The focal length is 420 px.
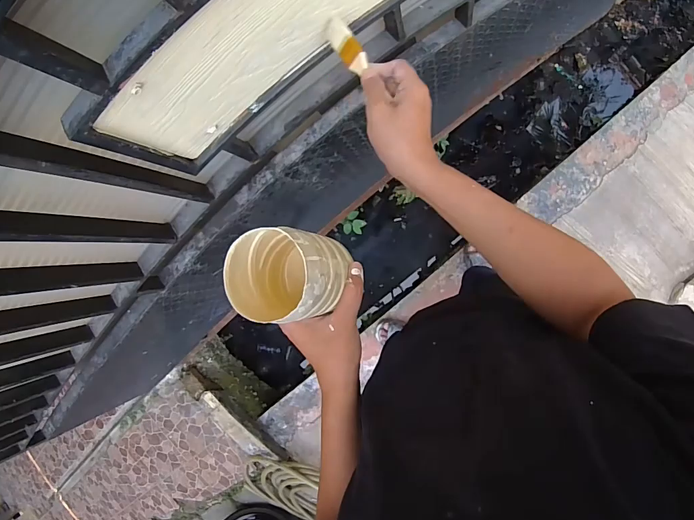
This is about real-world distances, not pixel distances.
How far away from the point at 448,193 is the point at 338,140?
43.1 cm

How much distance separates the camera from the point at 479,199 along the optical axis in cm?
39.5

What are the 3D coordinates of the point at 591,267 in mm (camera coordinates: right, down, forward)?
(236, 6, 351)

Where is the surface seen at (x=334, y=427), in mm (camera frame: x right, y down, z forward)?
(-16, 183, 429)

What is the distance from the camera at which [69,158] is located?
1.159ft

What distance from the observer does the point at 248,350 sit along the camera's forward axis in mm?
1878

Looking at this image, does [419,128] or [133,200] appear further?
[133,200]

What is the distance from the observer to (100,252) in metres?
0.586

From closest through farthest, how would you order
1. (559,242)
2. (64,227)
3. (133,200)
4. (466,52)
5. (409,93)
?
1. (559,242)
2. (409,93)
3. (64,227)
4. (133,200)
5. (466,52)

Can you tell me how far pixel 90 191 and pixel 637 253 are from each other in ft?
5.256

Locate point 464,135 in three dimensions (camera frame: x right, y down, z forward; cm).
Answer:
(47.8, -52.0, 161.6)

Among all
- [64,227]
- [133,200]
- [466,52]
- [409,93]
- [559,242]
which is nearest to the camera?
[559,242]

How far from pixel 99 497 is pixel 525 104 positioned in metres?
3.083

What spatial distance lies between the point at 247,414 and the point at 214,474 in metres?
0.402

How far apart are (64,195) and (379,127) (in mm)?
400

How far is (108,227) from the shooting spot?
51.7 centimetres

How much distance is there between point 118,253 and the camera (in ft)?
2.033

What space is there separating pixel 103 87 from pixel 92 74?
0.65 inches

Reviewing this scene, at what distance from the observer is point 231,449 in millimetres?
1568

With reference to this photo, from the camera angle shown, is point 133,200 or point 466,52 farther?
point 466,52

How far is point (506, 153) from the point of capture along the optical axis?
1.642 metres

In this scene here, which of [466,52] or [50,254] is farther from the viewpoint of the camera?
[466,52]

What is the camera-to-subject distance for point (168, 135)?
0.443m
